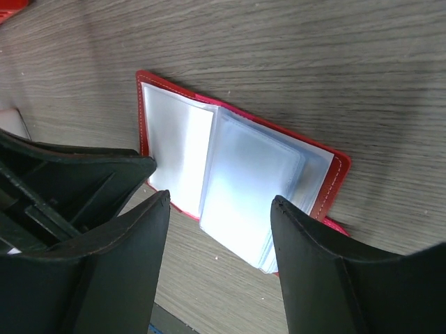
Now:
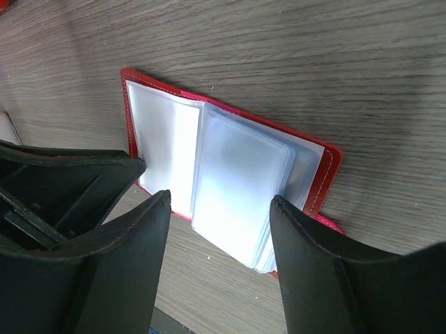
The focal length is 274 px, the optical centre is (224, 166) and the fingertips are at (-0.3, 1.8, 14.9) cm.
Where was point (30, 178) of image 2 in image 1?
[50, 175]
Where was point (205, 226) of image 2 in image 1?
[213, 226]
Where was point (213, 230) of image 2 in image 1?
[223, 231]
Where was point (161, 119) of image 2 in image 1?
[174, 120]
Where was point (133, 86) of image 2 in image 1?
[148, 88]
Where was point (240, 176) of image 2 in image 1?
[253, 179]
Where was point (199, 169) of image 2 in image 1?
[210, 170]
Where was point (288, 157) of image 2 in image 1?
[298, 162]
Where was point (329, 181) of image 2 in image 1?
[337, 187]
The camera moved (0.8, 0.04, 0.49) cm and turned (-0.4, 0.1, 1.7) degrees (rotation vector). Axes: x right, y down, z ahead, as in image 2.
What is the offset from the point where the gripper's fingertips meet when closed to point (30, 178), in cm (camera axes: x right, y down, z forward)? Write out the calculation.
Same point in image 1: (50, 175)
Lens distortion: small
With the camera's turn undone = (50, 175) rotated by (0.4, -0.1, -1.7) degrees = (50, 178)
Parallax in x = 50 - 30 = 20 px
Pixels from centre = 50 - 224 = -174 px
Depth = (focal length * move right - pixels from centre * move ahead) / parallax = (274 * 0.8 - (-174) * 0.49) / 20 = (219.2 - (-85.26)) / 20 = 304.46 / 20 = 15.2 cm
Right of the camera = (x - centre x) * depth / focal length = (30 - 224) * 15.2 / 274 = -10.8 cm
Down from the camera = (y - centre y) * depth / focal length = (178 - 166) * 15.2 / 274 = 0.7 cm
Offset = (right, down, depth) - fingertips = (-10.8, 0.7, 15.2) - (-0.3, 1.8, 14.9) = (-10.5, -1.1, 0.3) cm
Would closing now pinch that exact spot? no
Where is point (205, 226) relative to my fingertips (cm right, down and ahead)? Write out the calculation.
Same point in image 1: (213, 226)
Lens distortion: small
With the camera's turn undone = (213, 226) rotated by (0.4, -0.1, -1.7) degrees = (214, 224)
Parallax in x = 214 - 205 = 9 px, too small to triangulate
Depth by eye ~ 19.7 cm
Right of the camera = (x - centre x) * depth / focal length = (205 - 224) * 19.7 / 274 = -1.4 cm
Down from the camera = (y - centre y) * depth / focal length = (226 - 166) * 19.7 / 274 = 4.3 cm
Offset = (right, down, depth) - fingertips = (-1.4, 4.3, 19.7) - (-0.3, 1.8, 14.9) = (-1.1, 2.5, 4.8) cm
Would closing now pinch that exact spot? no
